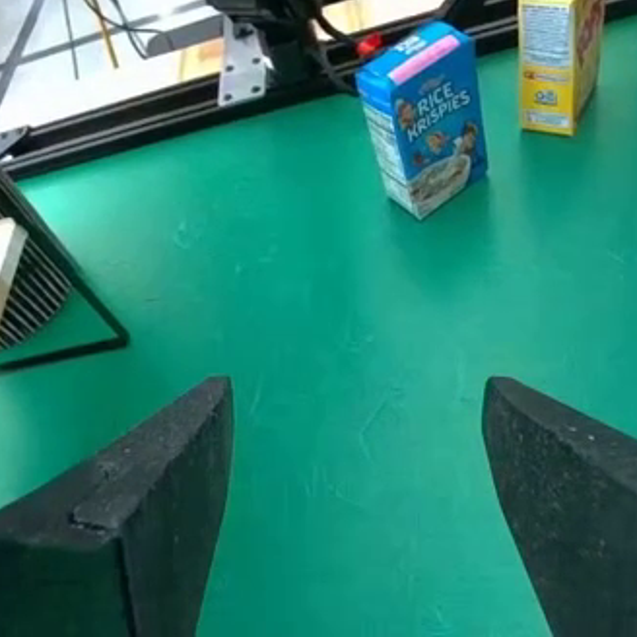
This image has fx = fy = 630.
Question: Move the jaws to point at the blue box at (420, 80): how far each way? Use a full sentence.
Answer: The gripper is lined up with the blue box at (420, 80) once it moves 66 mm to the right and 46 mm up.

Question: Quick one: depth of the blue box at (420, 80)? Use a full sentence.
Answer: The camera sees the blue box at (420, 80) at a depth of 413 mm.

